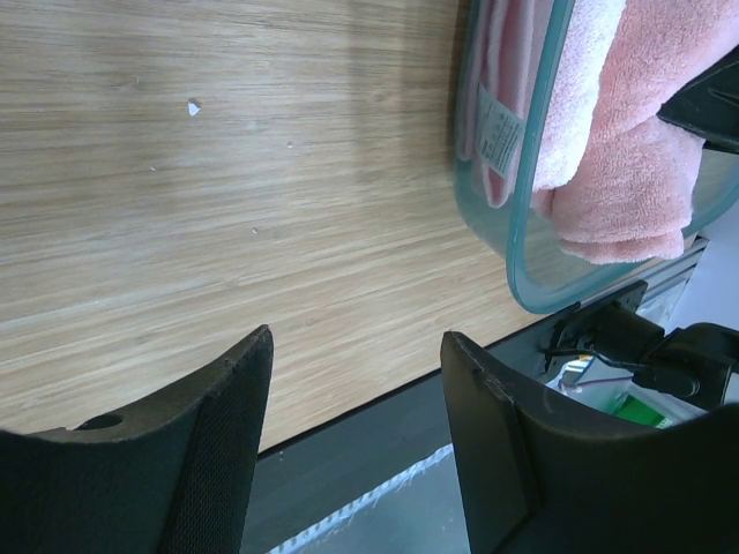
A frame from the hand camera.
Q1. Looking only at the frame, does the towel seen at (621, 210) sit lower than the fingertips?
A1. no

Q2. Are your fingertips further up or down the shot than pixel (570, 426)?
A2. up

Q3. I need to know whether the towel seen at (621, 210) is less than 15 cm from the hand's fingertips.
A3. no

